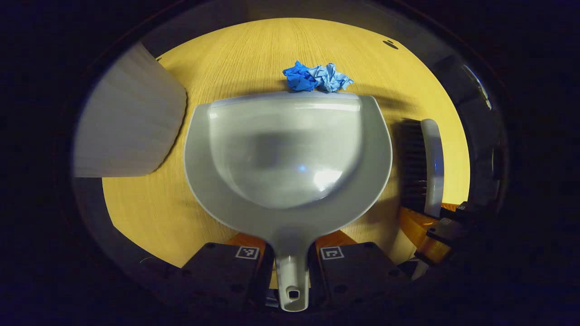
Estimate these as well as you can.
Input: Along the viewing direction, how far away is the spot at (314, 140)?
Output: 5.6 in.
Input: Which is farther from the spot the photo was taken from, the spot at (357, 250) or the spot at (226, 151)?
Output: The spot at (226, 151).
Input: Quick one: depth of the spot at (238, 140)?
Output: 5.6 in.
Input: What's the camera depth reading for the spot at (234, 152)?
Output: 5.6 in.
